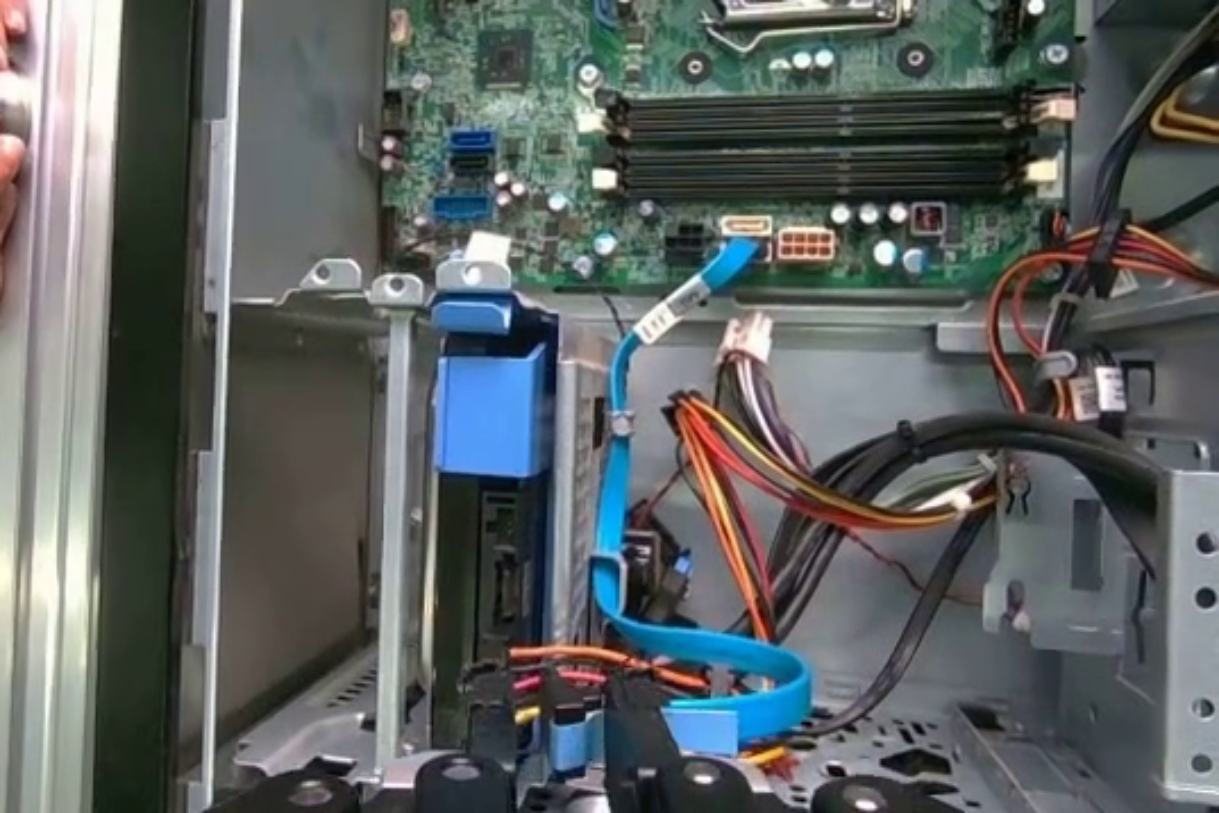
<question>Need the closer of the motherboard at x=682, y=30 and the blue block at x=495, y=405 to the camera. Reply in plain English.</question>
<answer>The blue block is closer to the camera.</answer>
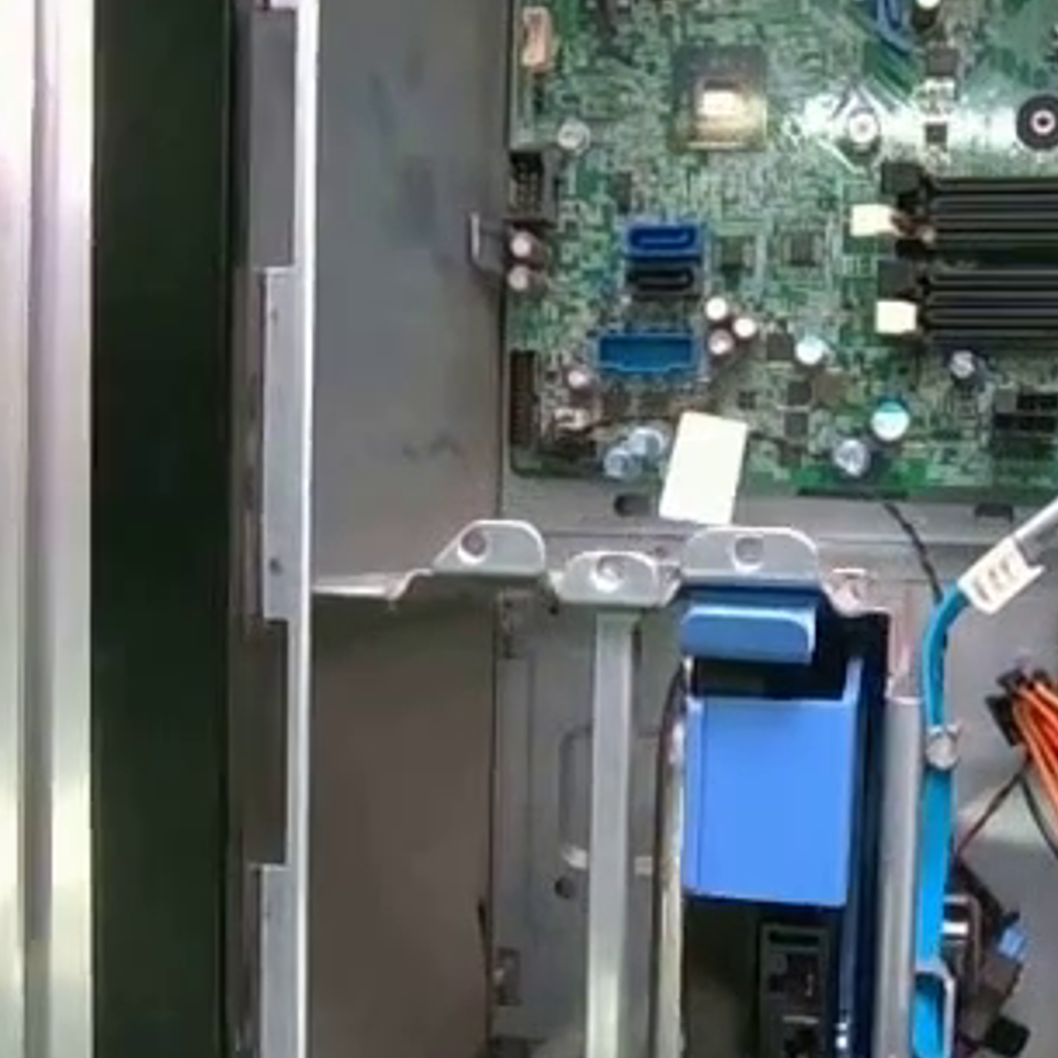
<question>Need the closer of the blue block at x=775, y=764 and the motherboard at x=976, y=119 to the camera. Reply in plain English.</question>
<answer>The blue block is closer to the camera.</answer>
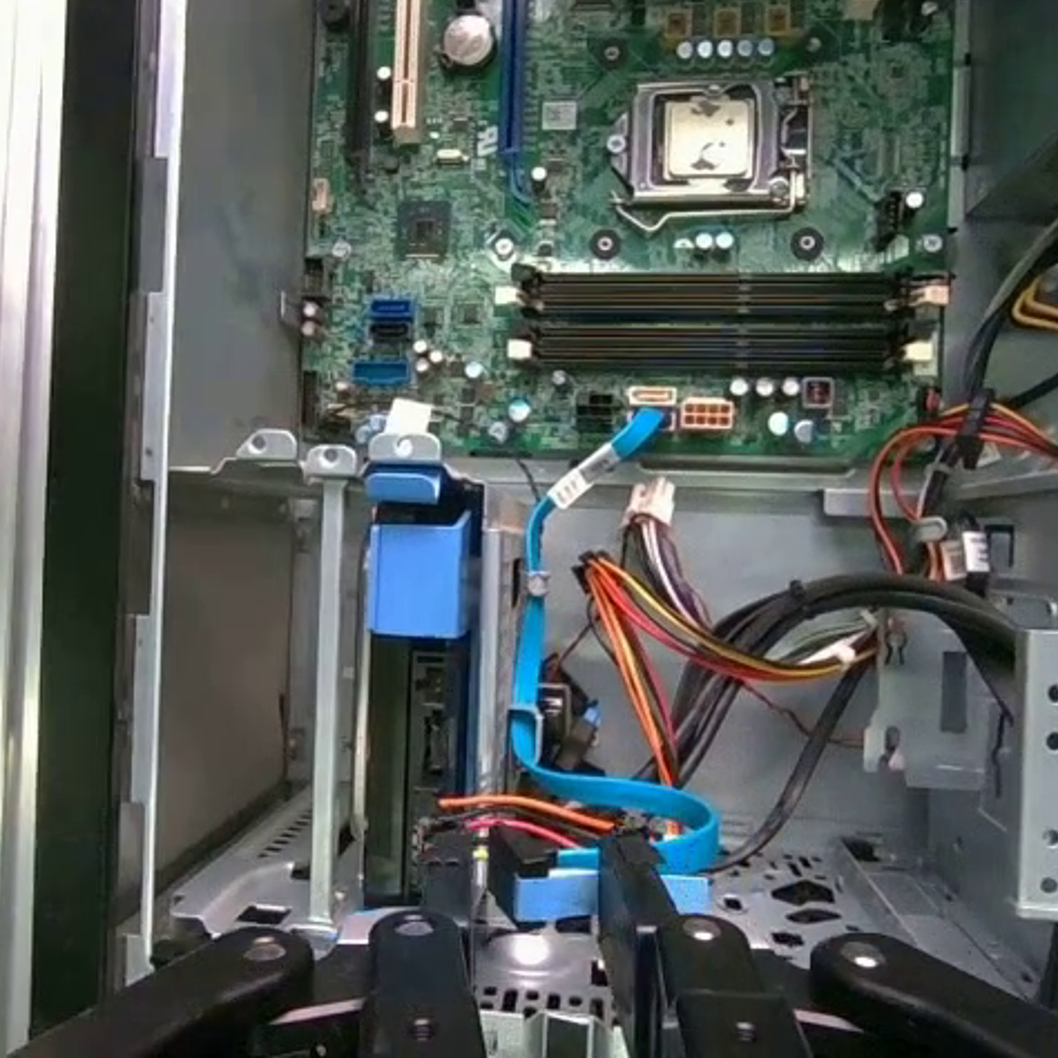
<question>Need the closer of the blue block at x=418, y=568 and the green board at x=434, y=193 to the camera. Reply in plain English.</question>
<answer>The blue block is closer to the camera.</answer>
